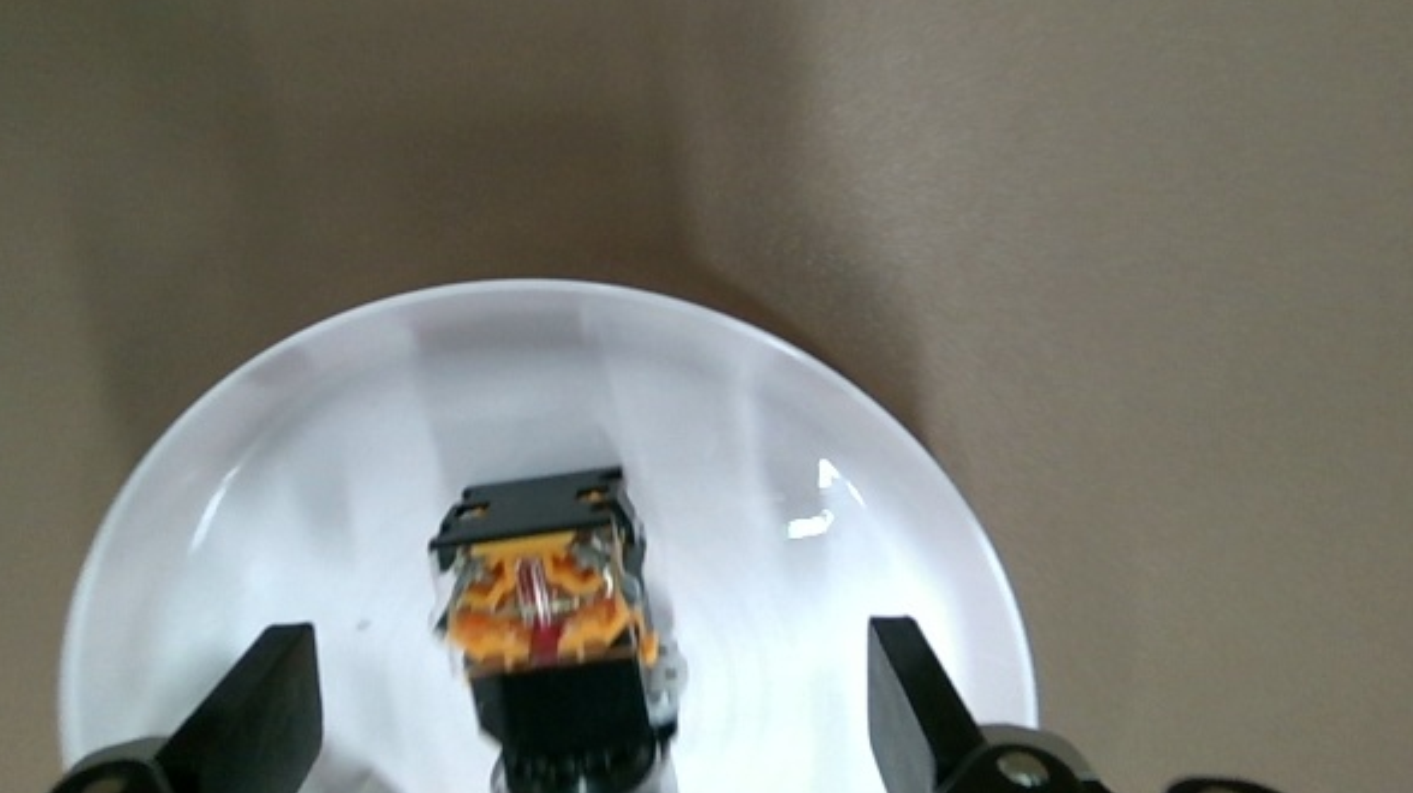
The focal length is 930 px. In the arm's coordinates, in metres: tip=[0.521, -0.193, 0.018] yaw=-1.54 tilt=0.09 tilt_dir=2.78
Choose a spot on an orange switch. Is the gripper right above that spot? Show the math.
Orange switch: pixel (546, 601)
Going straight down, the gripper lands at: (593, 635)
Offset right in the image ≈ -0.008 m
Offset up in the image ≈ 0.010 m
Image right, in the arm's axes = (cos(yaw), sin(yaw)) = (cos(-1.54), sin(-1.54)) = (0.031, -1.000)
Image up, in the arm's axes = (-sin(yaw), cos(yaw)) = (1.000, 0.031)
Move = offset right * image right + offset up * image up = -0.008 * (0.031, -1.000) + 0.010 * (1.000, 0.031) = (0.010, 0.008) m
Goal = tip + move = (0.521, -0.193) + (0.010, 0.008) = (0.531, -0.185) m
Distance to move = sqrt(0.010^2 + 0.008^2) = 0.013 m
Lined up (within 0.02 m)? 0.013 < 0.02, so yes
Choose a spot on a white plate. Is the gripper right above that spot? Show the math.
White plate: pixel (316, 438)
Going straight down, the gripper lands at: (593, 635)
Offset right in the image ≈ -0.054 m
Offset up in the image ≈ 0.030 m
Image right, in the arm's axes = (cos(yaw), sin(yaw)) = (cos(-1.54), sin(-1.54)) = (0.031, -1.000)
Image up, in the arm's axes = (-sin(yaw), cos(yaw)) = (1.000, 0.031)
Move = offset right * image right + offset up * image up = -0.054 * (0.031, -1.000) + 0.030 * (1.000, 0.031) = (0.028, 0.055) m
Goal = tip + move = (0.521, -0.193) + (0.028, 0.055) = (0.549, -0.138) m
Distance to move = sqrt(0.028^2 + 0.055^2) = 0.062 m
Lined up (within 0.02 m)? 0.062 >= 0.02, so no
